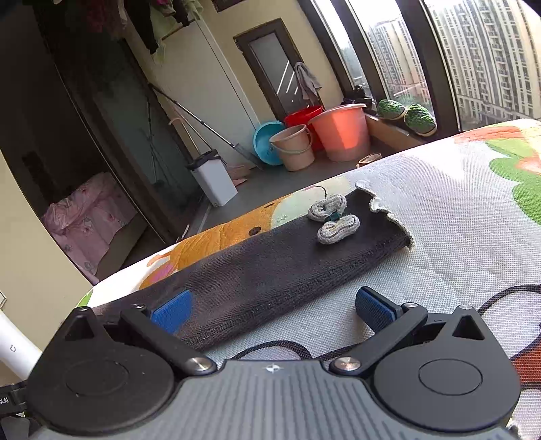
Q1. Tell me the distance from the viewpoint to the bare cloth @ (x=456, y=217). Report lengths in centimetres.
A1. About 15.1 cm.

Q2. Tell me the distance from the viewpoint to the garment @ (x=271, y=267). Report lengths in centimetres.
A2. About 19.9 cm.

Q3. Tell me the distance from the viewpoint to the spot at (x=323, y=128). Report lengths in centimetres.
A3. About 149.6 cm.

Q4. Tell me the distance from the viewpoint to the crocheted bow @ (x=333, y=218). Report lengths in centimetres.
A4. About 20.0 cm.

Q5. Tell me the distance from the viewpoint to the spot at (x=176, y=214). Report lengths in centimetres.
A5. About 167.5 cm.

